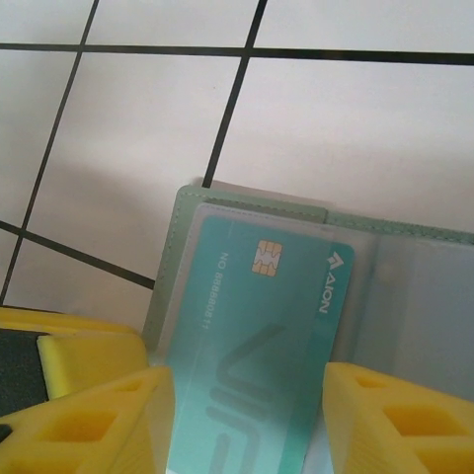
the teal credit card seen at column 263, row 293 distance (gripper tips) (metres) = 0.04
